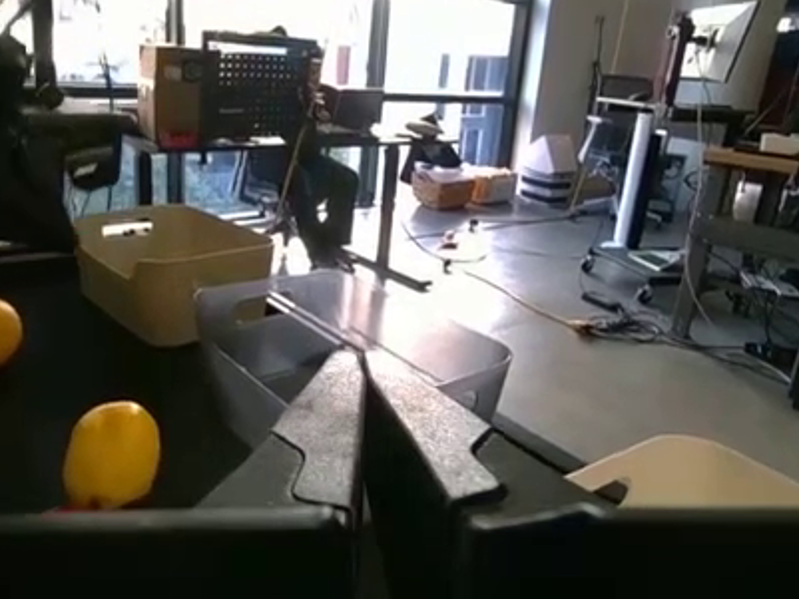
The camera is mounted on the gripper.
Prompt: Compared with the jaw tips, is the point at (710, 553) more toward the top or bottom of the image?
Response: Bottom

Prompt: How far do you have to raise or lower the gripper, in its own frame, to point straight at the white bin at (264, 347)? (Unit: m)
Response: Down by 0.182 m

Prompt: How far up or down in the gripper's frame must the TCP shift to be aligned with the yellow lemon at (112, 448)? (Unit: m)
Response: Down by 0.159 m

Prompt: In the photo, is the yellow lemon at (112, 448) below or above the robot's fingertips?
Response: Below

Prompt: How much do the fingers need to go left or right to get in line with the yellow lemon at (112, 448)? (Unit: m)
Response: Left by 0.117 m

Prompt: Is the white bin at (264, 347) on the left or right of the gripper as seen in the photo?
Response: Left

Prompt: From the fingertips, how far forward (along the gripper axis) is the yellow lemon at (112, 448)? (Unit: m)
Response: About 0.198 m

